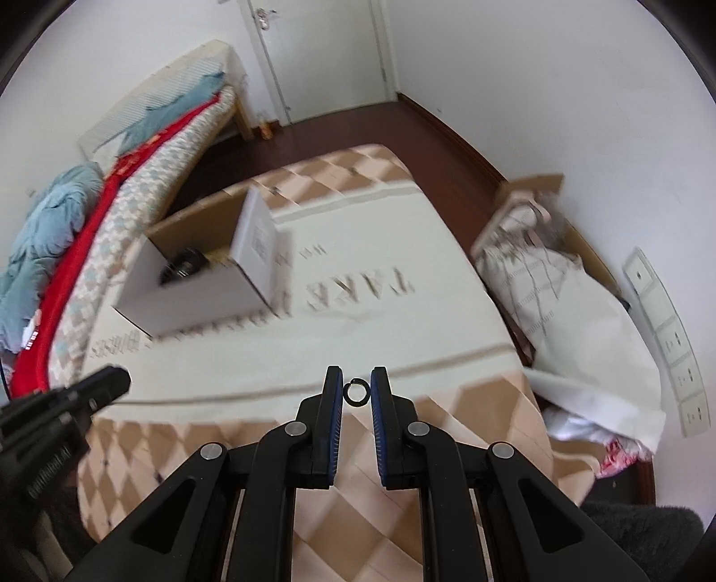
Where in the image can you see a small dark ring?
(356, 393)

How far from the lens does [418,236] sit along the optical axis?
28.2cm

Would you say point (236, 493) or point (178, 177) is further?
point (178, 177)

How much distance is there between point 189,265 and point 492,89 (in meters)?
1.089

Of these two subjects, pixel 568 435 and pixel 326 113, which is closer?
pixel 568 435

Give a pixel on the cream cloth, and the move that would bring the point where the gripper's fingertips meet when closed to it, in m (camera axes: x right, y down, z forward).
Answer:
(381, 314), offset (0.020, -0.028, 0.110)

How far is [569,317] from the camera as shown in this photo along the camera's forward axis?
0.434 m

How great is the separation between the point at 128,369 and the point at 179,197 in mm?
1723

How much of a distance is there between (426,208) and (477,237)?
66.4 cm

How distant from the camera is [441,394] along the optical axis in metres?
0.193

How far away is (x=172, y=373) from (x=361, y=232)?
26.1 cm

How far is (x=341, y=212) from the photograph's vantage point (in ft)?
1.064

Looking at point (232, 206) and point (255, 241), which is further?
point (232, 206)

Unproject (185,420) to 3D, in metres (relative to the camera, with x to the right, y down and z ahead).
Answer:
(-0.164, 0.111, 0.211)

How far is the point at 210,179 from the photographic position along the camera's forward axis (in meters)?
1.505

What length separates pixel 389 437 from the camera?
0.071 meters

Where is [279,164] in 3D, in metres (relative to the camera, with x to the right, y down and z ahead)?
(-0.432, -0.792, 1.384)

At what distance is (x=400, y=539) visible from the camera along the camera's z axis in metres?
0.138

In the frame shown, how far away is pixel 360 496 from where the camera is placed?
161mm
